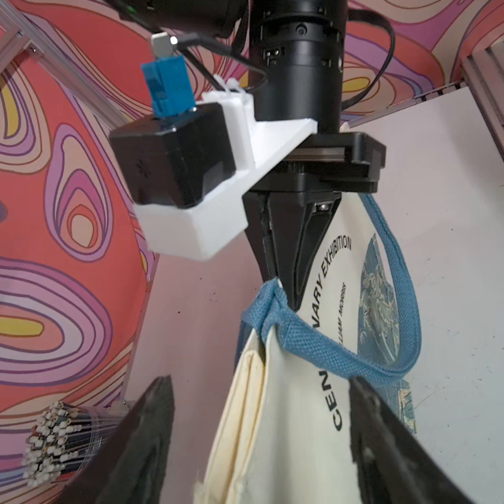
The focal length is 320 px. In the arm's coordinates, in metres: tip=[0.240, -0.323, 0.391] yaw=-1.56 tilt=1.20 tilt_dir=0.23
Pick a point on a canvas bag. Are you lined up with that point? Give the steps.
Canvas bag: pixel (288, 345)
Going straight down, the gripper lands at: (422, 461)
Error right in the image ≈ -0.011 m
Error up in the image ≈ 0.029 m
Image right, in the arm's axes = (cos(yaw), sin(yaw)) = (cos(-1.56), sin(-1.56)) = (0.011, -1.000)
Image up, in the arm's axes = (-sin(yaw), cos(yaw)) = (1.000, 0.011)
Move = error right · image right + error up · image up = -0.011 · (0.011, -1.000) + 0.029 · (1.000, 0.011) = (0.029, 0.011) m
Goal = tip + move = (0.240, -0.323) + (0.029, 0.011) = (0.269, -0.312) m
Length of the move = √(0.029² + 0.011²) = 0.031 m
Lined up (within 0.02 m)? 0.031 ≥ 0.02, so no
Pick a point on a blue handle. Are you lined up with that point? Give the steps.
Blue handle: pixel (269, 312)
Going straight down, the gripper lands at: (422, 461)
Error right in the image ≈ -0.015 m
Error up in the image ≈ 0.041 m
Image right, in the arm's axes = (cos(yaw), sin(yaw)) = (cos(-1.56), sin(-1.56)) = (0.011, -1.000)
Image up, in the arm's axes = (-sin(yaw), cos(yaw)) = (1.000, 0.011)
Move = error right · image right + error up · image up = -0.015 · (0.011, -1.000) + 0.041 · (1.000, 0.011) = (0.041, 0.015) m
Goal = tip + move = (0.240, -0.323) + (0.041, 0.015) = (0.281, -0.308) m
Length of the move = √(0.041² + 0.015²) = 0.044 m
Lined up (within 0.02 m)? 0.044 ≥ 0.02, so no
